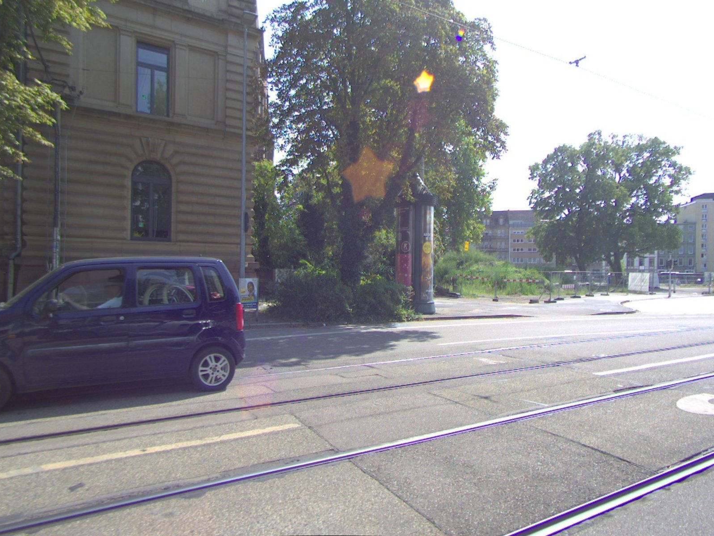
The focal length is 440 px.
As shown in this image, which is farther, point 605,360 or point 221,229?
point 221,229

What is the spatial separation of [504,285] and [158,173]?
3322cm

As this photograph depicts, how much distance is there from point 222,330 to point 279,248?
18.4 m

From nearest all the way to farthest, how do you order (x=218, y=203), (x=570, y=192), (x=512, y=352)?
(x=512, y=352) → (x=218, y=203) → (x=570, y=192)

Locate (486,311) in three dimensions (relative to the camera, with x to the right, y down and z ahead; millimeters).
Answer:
(4949, 1619, 17260)

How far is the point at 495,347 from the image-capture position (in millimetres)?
8528

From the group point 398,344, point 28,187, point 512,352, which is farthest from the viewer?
point 28,187

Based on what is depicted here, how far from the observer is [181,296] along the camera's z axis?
17.5ft

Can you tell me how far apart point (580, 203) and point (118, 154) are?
185 feet

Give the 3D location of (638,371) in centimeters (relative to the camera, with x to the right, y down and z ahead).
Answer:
(410, 146, 666)

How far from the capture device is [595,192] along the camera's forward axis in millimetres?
56836

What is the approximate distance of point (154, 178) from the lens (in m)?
17.0

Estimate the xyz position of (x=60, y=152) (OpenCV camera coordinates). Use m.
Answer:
(-10.57, -3.94, 15.09)

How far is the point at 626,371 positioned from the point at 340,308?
8580 millimetres

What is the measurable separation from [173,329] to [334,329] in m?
6.08

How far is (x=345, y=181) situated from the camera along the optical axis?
49.1ft

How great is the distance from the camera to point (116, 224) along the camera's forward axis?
16.0 m

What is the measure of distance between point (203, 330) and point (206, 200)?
1360 cm

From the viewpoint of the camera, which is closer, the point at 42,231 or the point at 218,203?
the point at 42,231

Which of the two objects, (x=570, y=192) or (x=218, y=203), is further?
(x=570, y=192)

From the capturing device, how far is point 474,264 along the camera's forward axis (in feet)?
171

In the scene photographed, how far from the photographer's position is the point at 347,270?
15034 mm

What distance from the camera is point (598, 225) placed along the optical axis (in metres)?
62.6
